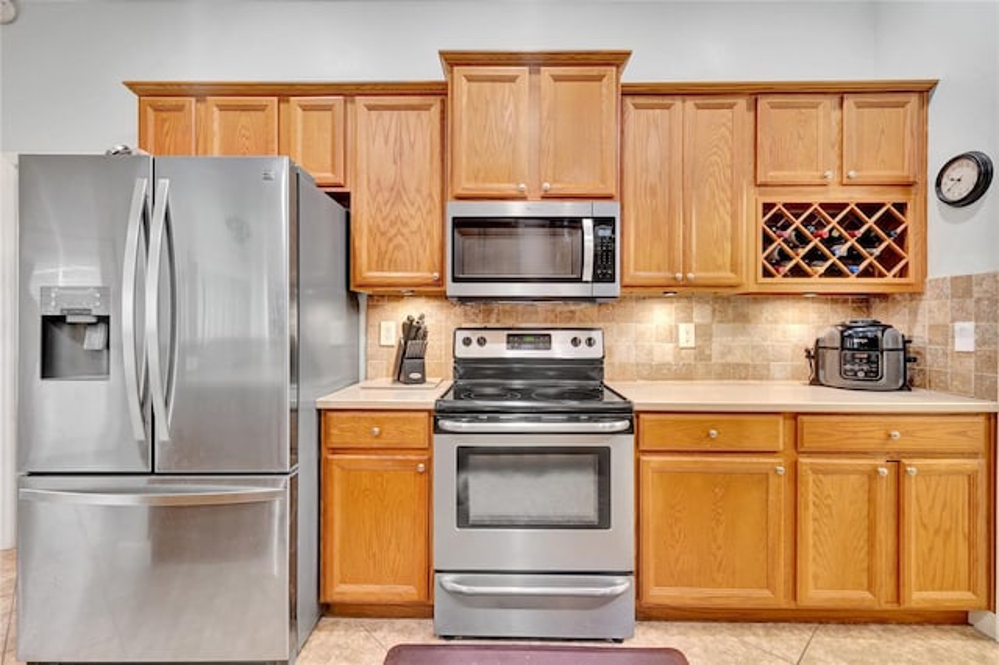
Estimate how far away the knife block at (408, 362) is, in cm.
244.3
